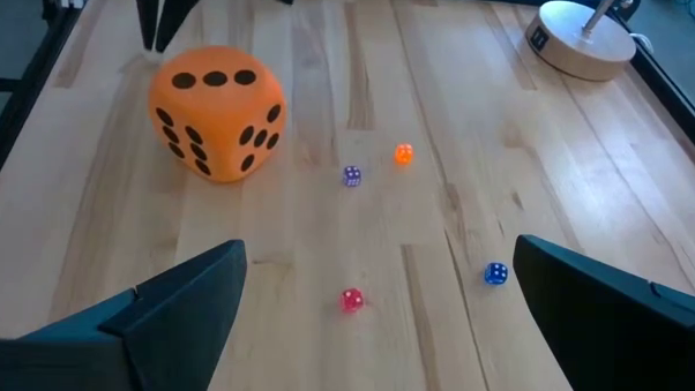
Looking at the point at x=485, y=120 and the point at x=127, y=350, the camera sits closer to the point at x=127, y=350.
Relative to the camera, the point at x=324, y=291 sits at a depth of 28.6cm.
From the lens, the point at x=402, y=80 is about 43.8cm away.
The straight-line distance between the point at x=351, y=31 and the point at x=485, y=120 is 20.4cm.
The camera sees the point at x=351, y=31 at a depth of 47.8cm.
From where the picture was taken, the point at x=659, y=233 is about 36.7cm away.
